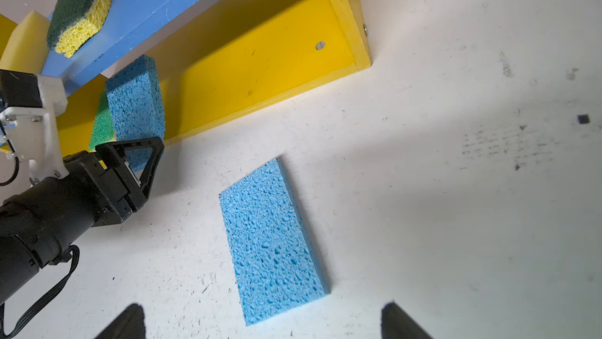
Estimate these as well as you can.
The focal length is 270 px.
[request] Suppose someone rolled the green sponge seen at (84, 2) directly at the blue sponge seen at (278, 273). Would it head toward the right or left of the photo?
[reply] right
[request] To push the green sponge seen at (84, 2) away from the blue sponge seen at (278, 273), which side of the green sponge seen at (84, 2) does my hand go on, right or left, from the camera's view?
[reply] right
